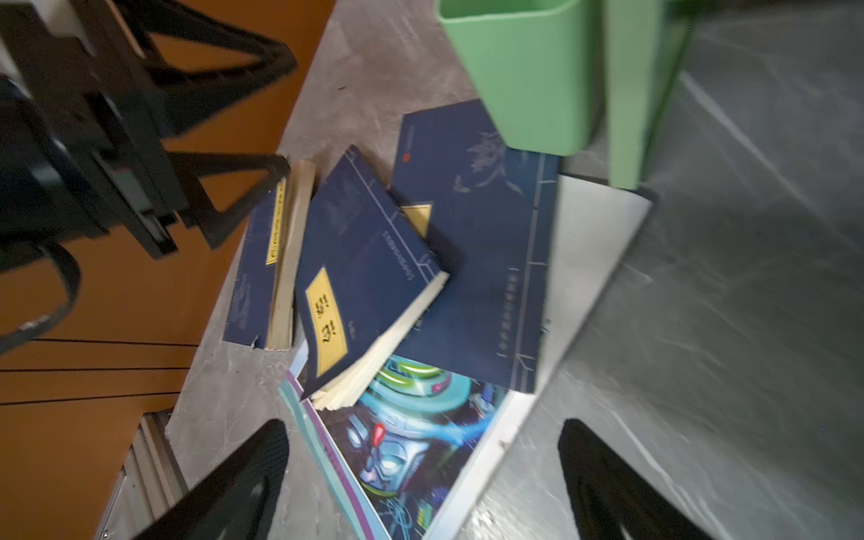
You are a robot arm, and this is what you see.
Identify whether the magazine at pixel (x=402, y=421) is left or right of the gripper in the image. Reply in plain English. Aligning the TCP with the magazine at pixel (x=402, y=421) requires a shift to the left.
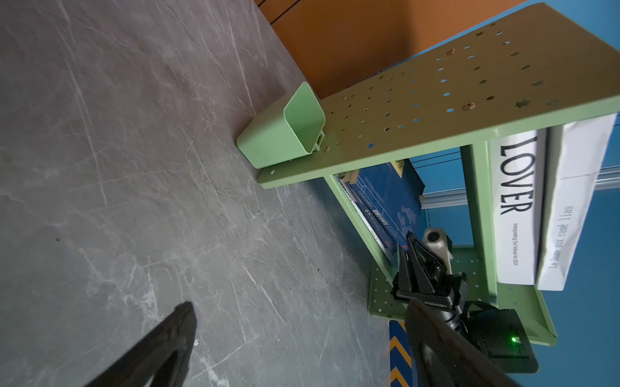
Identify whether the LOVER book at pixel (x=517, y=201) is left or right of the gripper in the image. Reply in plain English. Aligning the TCP with the LOVER book at pixel (x=517, y=201) requires a shift to the right.
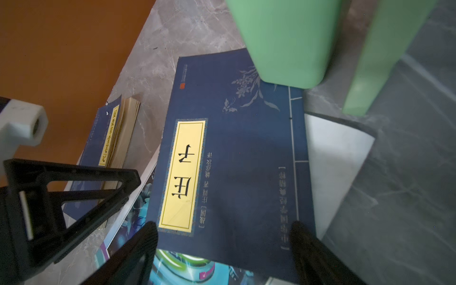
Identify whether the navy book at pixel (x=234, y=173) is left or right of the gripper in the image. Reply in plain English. Aligning the TCP with the navy book at pixel (x=234, y=173) requires a shift to the right.
